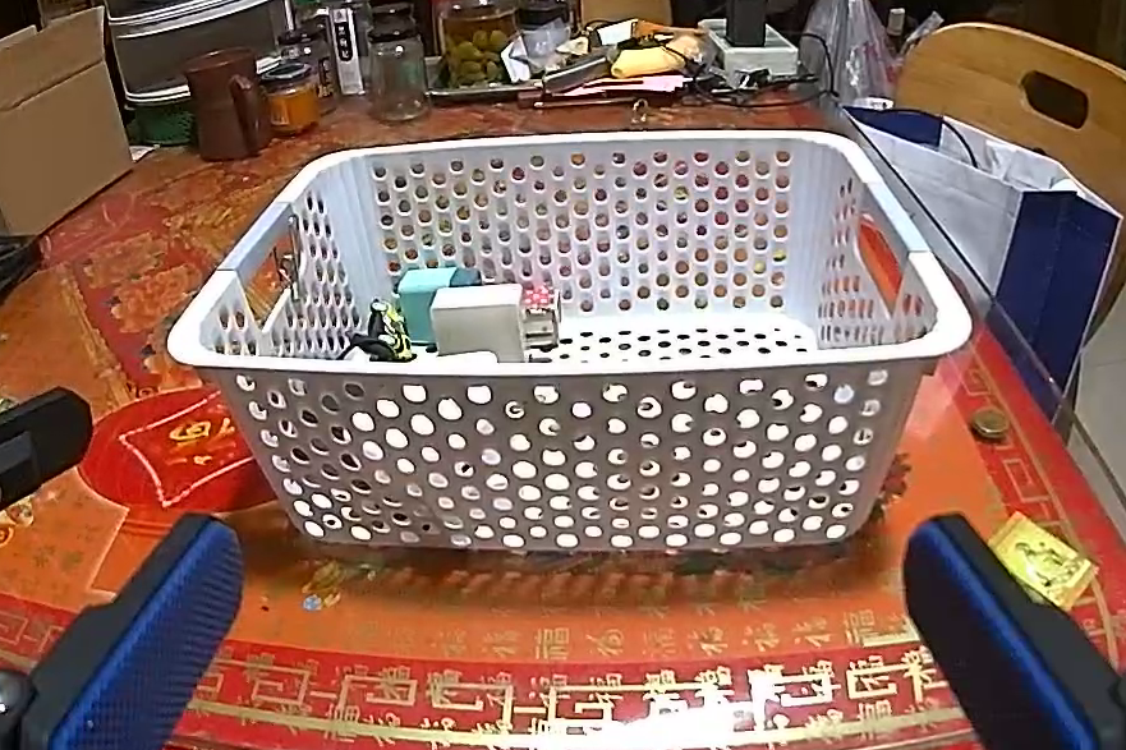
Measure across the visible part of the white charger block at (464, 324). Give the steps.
Actual size ≈ 5.3 cm
Edge pixels: (431, 326), (523, 322)
Size in pixels = √((523 - 431)² + (326 - 322)²) = 92 px
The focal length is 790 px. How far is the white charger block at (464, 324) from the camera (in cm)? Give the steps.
Distance = focal length · actual size / size in pixels = 790 · 5.3 / 92 = 45.5 cm
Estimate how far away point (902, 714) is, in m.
0.263
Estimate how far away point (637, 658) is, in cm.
30.1
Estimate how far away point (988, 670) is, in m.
0.080
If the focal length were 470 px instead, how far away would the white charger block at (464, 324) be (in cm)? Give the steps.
Distance = focal length · actual size / size in pixels = 470 · 5.3 / 92 = 27.1 cm
